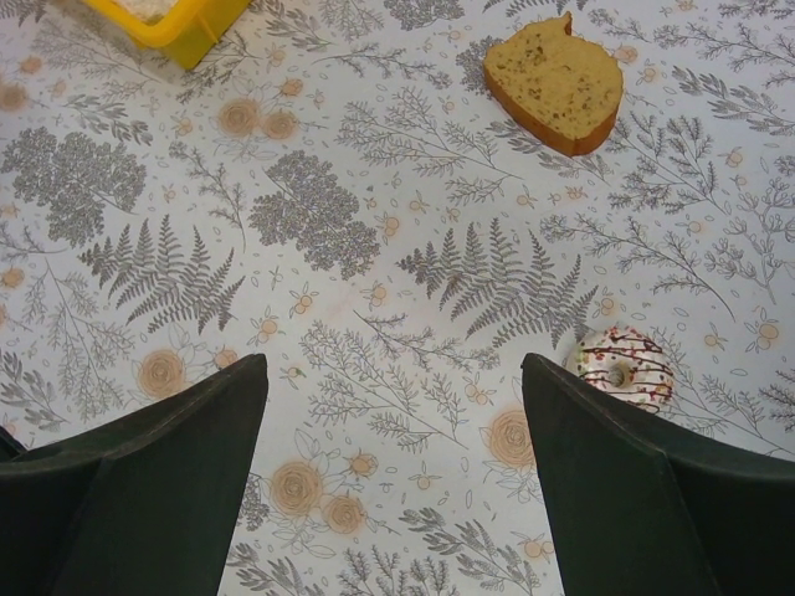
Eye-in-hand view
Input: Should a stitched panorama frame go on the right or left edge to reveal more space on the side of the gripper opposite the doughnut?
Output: left
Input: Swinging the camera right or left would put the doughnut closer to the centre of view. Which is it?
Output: right
